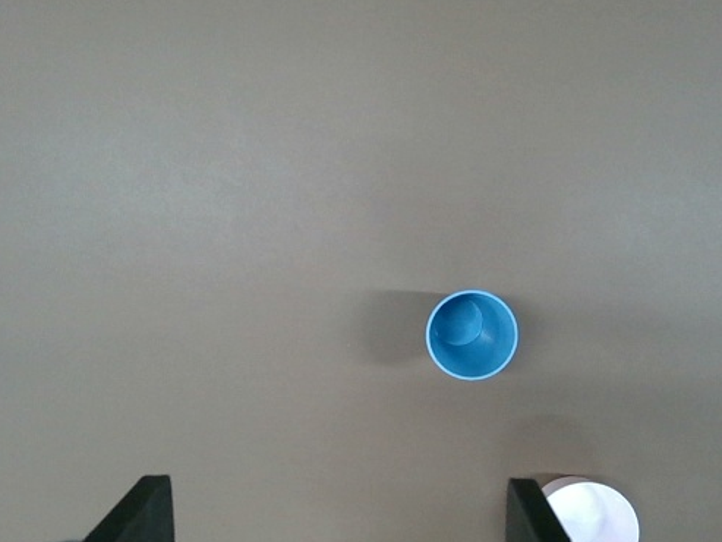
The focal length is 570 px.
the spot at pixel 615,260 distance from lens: 0.616 meters
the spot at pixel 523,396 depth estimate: 0.625 meters
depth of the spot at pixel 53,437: 0.639 meters
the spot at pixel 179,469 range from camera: 0.638 meters
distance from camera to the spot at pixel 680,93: 0.607 meters
